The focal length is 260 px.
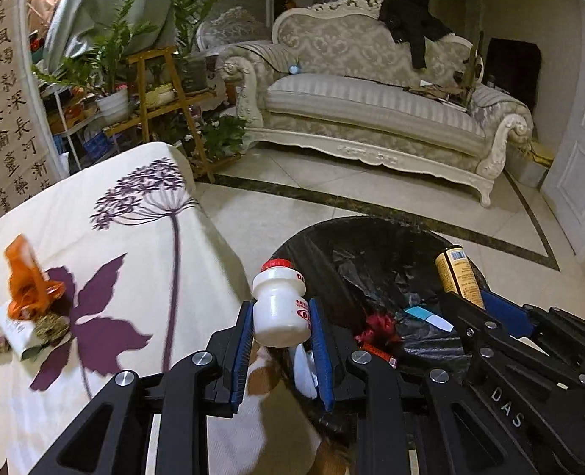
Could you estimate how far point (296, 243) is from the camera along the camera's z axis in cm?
29.8

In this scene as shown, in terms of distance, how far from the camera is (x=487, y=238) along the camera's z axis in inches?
43.40

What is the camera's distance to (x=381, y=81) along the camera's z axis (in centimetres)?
152.4

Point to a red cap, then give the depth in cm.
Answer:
(277,263), 12.8 cm

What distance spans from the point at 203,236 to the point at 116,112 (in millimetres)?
1056

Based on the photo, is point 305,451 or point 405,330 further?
point 405,330

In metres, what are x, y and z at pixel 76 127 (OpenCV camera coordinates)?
(-1.007, -0.533, 0.823)

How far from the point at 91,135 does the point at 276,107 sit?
101.5 cm

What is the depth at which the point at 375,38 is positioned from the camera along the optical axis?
1368mm

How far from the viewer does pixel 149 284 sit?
0.507ft

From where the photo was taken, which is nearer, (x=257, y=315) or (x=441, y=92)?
(x=257, y=315)

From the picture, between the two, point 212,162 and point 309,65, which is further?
point 309,65

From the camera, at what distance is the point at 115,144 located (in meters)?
1.10

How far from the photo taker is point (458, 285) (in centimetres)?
13.7

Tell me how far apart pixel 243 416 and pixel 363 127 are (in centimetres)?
141.5

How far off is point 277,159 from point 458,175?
109.7 cm

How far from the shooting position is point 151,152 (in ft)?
0.98

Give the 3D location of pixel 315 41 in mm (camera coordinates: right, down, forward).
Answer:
(188, -1434, 1496)

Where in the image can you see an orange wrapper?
[26, 278]

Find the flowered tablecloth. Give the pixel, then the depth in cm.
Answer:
(117, 223), 19.8 cm
